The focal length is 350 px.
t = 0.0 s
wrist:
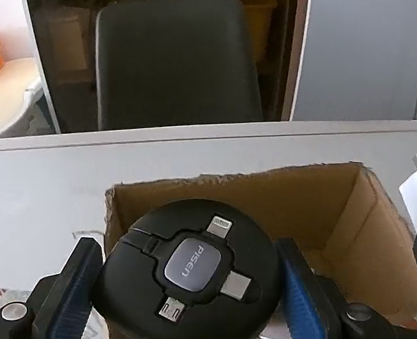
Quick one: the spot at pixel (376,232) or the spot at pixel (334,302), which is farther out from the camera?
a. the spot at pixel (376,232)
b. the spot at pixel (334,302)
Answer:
a
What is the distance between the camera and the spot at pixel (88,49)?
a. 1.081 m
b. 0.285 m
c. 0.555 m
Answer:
a
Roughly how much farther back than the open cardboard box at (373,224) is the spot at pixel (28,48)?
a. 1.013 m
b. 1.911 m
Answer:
a
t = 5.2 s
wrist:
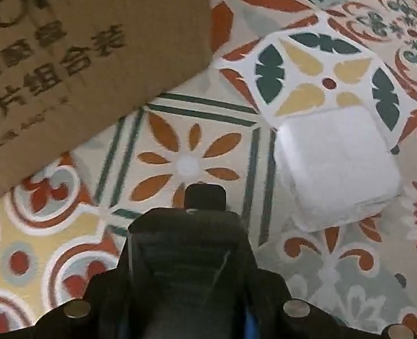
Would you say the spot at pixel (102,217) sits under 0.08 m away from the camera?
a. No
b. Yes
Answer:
a
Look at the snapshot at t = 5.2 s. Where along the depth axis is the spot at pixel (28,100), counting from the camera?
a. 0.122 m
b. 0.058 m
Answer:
a
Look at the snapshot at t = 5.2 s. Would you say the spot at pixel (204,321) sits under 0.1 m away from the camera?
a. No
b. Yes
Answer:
b
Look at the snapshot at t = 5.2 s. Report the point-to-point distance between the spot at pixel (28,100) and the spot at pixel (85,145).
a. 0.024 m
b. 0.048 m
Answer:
b
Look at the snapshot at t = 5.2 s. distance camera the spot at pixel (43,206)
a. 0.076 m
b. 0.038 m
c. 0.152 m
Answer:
c
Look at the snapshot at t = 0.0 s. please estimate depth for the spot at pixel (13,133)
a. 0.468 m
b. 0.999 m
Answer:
b
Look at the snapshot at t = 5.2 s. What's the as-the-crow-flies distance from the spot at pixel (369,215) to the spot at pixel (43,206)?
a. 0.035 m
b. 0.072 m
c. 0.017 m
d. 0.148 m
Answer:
d
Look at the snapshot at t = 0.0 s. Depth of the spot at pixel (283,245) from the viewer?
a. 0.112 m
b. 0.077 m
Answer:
a
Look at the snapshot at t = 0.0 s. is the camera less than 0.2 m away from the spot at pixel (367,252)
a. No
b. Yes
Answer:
a
